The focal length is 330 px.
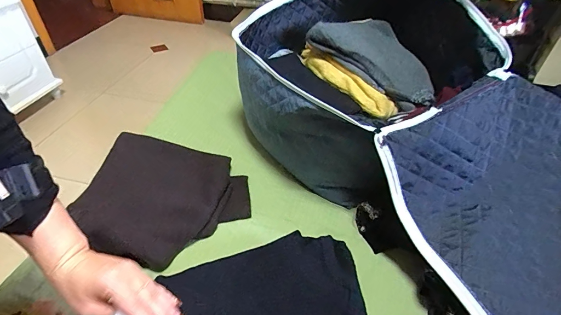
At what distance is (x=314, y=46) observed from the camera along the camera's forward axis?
872mm

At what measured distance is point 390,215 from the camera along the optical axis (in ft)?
1.815

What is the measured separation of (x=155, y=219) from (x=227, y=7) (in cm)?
226.3

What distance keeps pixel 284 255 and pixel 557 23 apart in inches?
97.39

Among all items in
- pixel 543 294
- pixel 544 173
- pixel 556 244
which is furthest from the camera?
pixel 544 173

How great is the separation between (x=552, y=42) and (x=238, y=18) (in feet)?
7.161

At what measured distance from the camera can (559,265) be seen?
0.470 m

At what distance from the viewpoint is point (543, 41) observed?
217.0cm

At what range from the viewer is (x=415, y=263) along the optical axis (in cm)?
52.2

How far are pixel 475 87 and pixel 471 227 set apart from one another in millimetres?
251

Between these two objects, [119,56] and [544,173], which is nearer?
[544,173]

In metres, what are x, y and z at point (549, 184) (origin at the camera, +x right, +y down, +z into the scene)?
(0.458, 0.045, 0.549)

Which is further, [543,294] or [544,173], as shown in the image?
[544,173]

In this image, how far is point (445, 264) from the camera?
1.572 ft

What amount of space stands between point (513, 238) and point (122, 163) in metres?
0.700

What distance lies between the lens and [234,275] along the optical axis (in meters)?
0.487

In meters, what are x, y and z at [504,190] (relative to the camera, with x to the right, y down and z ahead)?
(0.379, 0.055, 0.549)

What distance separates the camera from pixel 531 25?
6.972ft

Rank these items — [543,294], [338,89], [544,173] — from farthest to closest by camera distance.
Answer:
[338,89] > [544,173] > [543,294]

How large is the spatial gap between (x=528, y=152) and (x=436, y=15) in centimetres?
47.6

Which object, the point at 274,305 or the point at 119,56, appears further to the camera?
the point at 119,56

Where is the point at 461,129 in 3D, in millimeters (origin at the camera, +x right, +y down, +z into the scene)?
(304, -48, 547)

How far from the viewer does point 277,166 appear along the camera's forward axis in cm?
76.3
